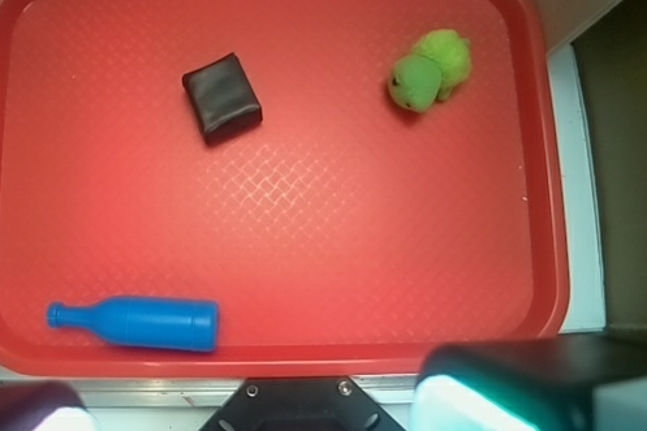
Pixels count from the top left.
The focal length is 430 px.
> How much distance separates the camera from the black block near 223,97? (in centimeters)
28.3
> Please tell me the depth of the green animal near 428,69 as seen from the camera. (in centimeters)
27.9
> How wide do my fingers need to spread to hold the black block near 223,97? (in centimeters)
4.1
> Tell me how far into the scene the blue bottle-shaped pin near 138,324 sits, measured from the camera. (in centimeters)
27.0
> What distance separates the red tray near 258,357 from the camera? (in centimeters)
28.1
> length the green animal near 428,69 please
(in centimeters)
6.5
